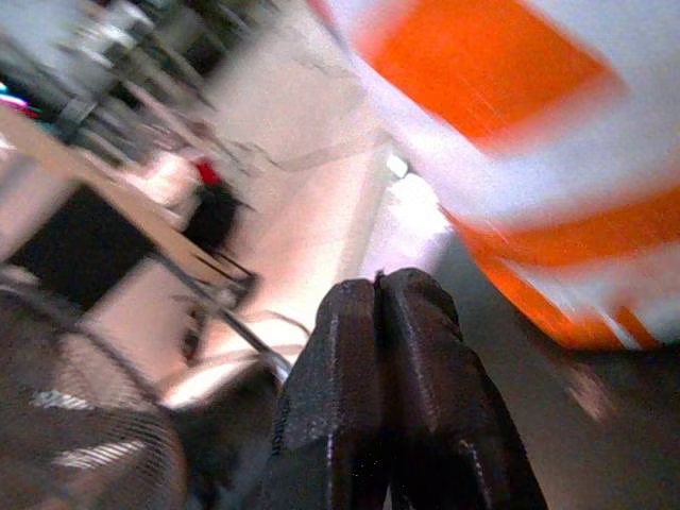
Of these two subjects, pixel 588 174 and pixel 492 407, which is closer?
pixel 492 407

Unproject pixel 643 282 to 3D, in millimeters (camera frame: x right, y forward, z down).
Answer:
(107, 151, 12)

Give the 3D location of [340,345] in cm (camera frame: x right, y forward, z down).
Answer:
(0.0, 6.7, 1.5)

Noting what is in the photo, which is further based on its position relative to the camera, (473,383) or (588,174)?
(588,174)

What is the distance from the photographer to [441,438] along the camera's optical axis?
55 mm

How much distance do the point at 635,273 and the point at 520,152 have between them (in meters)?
0.066

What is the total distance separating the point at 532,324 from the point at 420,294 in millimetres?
187

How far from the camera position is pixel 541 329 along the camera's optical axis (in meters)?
0.231

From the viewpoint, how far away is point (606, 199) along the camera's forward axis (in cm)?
12.5

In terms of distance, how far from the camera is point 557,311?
0.654ft

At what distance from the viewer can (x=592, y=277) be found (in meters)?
0.162

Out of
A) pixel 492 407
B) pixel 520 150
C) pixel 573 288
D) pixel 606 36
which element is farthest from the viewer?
pixel 573 288

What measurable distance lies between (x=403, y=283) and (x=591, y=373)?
0.566ft

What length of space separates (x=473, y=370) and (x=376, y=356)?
15mm

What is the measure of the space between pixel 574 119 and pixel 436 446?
92 mm

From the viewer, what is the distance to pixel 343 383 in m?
0.060

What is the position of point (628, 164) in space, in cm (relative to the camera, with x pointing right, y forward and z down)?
(7.6, 11.3, -2.2)

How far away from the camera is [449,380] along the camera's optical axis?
2.40 inches

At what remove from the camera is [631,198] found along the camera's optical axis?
12.2 cm

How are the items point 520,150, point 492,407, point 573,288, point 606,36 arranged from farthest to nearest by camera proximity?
1. point 573,288
2. point 520,150
3. point 606,36
4. point 492,407

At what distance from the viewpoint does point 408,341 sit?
68 mm

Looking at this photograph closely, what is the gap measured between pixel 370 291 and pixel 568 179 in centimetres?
7.7

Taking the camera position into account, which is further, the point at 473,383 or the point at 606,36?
the point at 606,36
